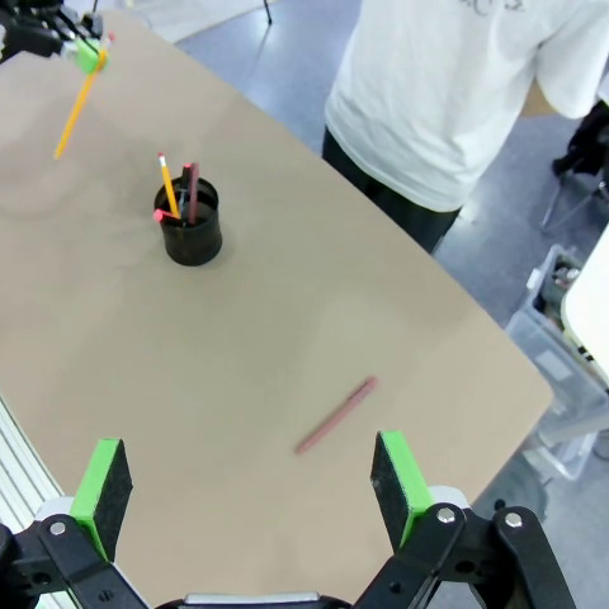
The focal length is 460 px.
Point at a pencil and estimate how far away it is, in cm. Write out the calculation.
Location: (368, 386)
Endpoints: (298, 454), (375, 378)
Apparent span = sqrt((375 - 298)**2 + (454 - 378)**2) = 108 px
Physical span ~ 13.9 cm
Distance from the camera = focal length * physical span / apparent span = 460 * 13.9 / 108 = 59.2 cm
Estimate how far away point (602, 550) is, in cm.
125.1
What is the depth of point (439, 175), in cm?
74.6
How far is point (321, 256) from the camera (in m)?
0.644
